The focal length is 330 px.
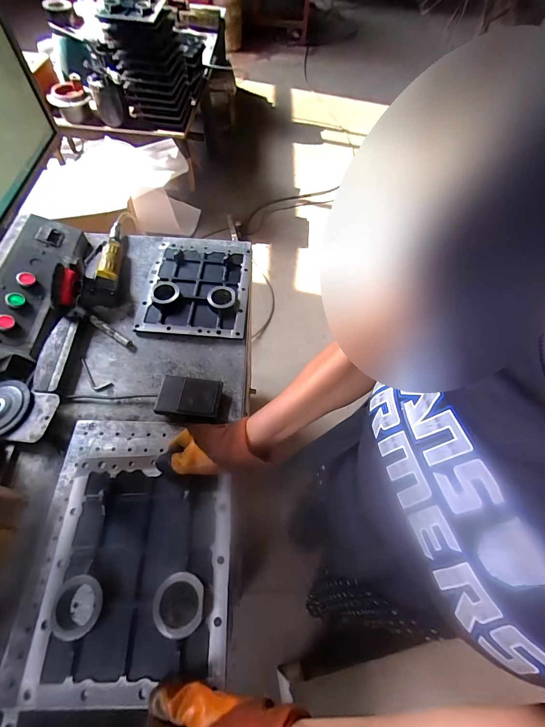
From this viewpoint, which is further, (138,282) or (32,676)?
(138,282)

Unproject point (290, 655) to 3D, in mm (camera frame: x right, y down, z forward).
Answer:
(54, 899, 1022)

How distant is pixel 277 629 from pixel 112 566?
942 mm

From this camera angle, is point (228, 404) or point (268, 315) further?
point (268, 315)

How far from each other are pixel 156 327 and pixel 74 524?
34.9 cm

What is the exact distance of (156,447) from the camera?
52.9cm

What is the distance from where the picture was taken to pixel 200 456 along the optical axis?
15.76 inches

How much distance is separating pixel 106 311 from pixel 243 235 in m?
1.44

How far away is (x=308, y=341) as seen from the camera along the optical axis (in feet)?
5.28

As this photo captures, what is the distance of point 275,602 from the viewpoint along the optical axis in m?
1.11

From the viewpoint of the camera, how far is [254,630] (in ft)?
3.53

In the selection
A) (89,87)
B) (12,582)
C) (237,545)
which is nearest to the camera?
(12,582)

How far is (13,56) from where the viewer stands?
1.446 ft

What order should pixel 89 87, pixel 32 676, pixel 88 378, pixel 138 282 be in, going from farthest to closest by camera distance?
pixel 89 87 → pixel 138 282 → pixel 88 378 → pixel 32 676

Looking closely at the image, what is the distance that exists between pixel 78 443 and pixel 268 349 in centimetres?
111.2

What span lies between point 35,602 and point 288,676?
0.85 m

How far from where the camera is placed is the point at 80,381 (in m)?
0.58

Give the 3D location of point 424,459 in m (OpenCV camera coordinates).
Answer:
(0.102, 0.064, 0.223)

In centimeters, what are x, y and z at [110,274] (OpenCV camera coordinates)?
(-31.4, -17.3, 64.6)

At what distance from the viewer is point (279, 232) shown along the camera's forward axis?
6.407 feet

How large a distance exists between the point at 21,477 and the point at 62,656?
10.22 inches

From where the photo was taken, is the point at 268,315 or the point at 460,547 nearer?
the point at 460,547

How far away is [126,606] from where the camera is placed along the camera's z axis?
367 millimetres
